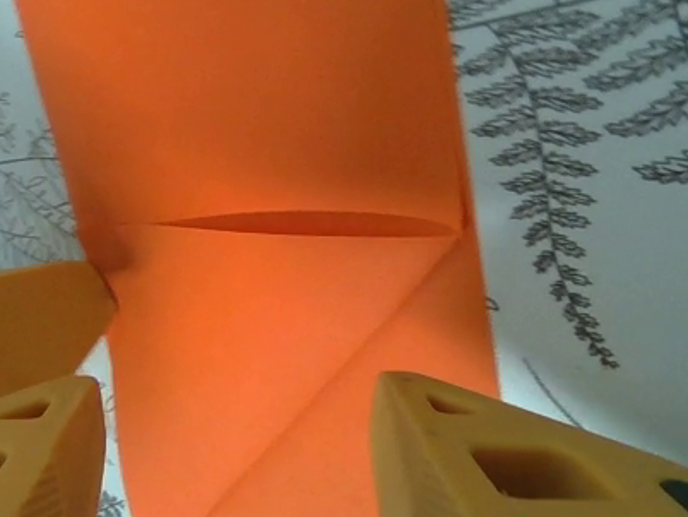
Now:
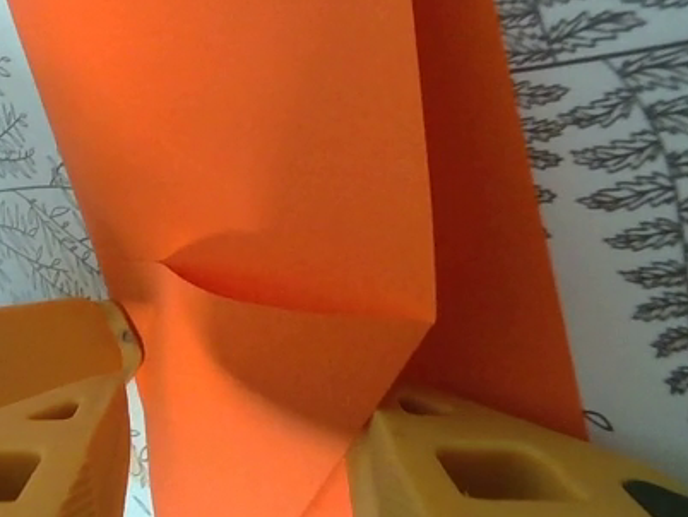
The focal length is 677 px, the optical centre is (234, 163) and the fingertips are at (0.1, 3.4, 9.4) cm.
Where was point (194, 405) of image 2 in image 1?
[170, 354]
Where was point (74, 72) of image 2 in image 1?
[71, 46]
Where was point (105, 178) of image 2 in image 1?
[93, 144]
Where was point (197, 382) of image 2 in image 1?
[174, 330]
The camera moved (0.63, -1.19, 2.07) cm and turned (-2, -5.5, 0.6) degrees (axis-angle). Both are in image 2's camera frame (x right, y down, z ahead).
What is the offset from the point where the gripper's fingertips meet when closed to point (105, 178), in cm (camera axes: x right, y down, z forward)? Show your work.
In image 1: (93, 144)
Lens distortion: small
With the camera's turn undone = (93, 144) rotated by (2, 5.5, -0.6) degrees = (159, 122)
Parallax in y = 122 - 178 = -56 px
Pixels from centre = 122 - 163 = -41 px
Depth = (focal length * move down - pixels from centre * move ahead) / parallax = (677 * (-1.19) - (-41) * 2.07) / (-56) = (-805.63 - (-84.87)) / (-56) = -720.76 / (-56) = 12.9 cm
Right of the camera = (x - centre x) * depth / focal length = (105 - 234) * 12.9 / 677 = -2.5 cm
Down from the camera = (y - centre y) * depth / focal length = (178 - 163) * 12.9 / 677 = 0.3 cm
From the fingertips = (right, down, depth) - fingertips = (-2.5, 0.3, 12.9) - (0.1, 3.4, 9.4) = (-2.6, -3.1, 3.5) cm
Between the fingers? no
